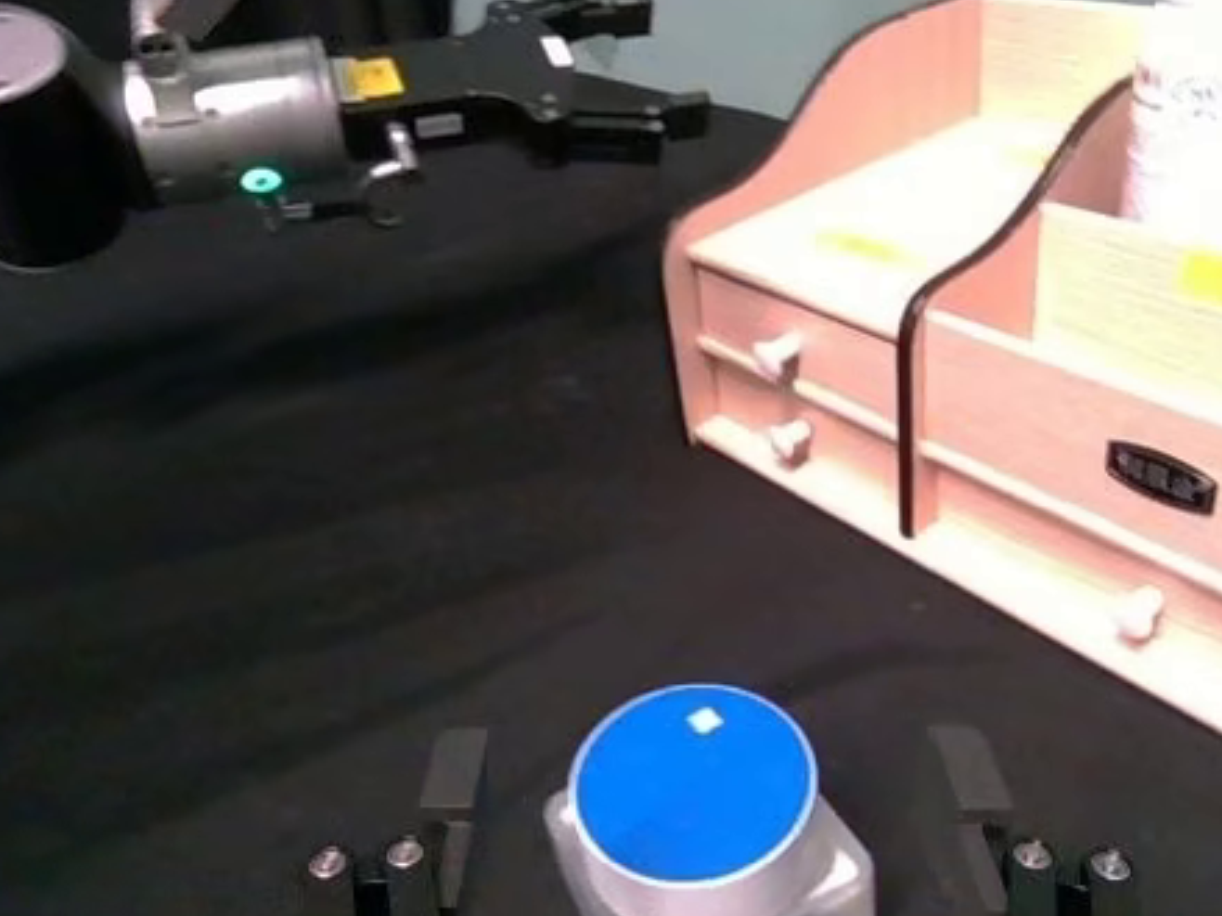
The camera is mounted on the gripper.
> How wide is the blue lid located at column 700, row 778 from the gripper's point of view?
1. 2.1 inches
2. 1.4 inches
1
